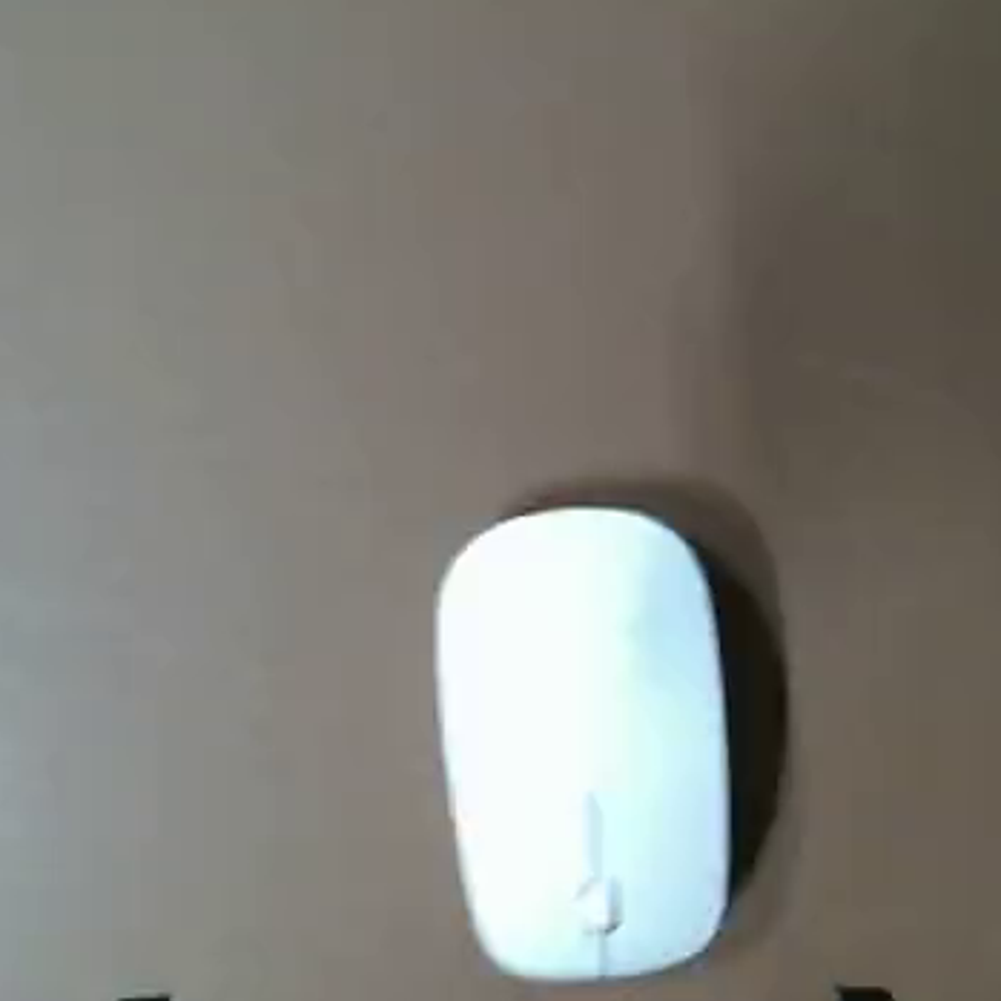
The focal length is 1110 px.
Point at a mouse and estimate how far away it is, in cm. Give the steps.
Location: (580, 663)
Endpoints: (443, 751), (727, 736)
Span in pixels = sqrt((727 - 443)^2 + (751 - 736)^2) = 284 px
True span: about 6.1 cm
Depth = focal length * true span / span in pixels = 1110 * 6.1 / 284 = 23.8 cm
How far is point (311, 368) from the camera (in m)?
0.229
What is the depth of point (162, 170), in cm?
21.6
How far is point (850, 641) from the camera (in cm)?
25.2
